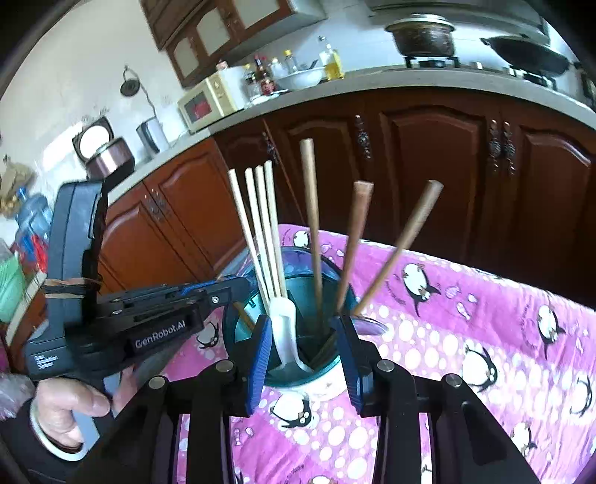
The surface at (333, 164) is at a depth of 741 mm.
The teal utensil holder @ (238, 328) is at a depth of 205 mm.
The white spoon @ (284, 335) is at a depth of 133 mm.
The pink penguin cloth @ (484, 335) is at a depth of 193 mm.
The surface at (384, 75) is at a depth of 405 mm.
